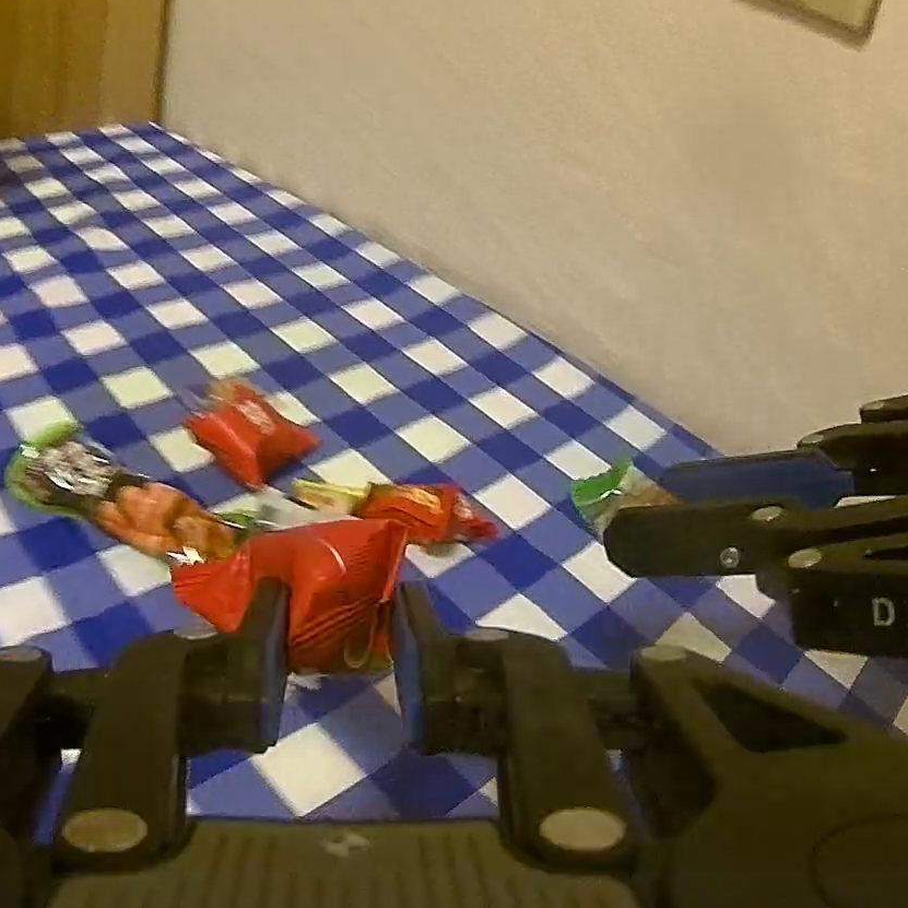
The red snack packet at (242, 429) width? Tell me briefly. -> The red snack packet at (242, 429): about 4.5 cm.
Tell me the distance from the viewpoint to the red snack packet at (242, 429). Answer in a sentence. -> The depth is 36.4 cm.
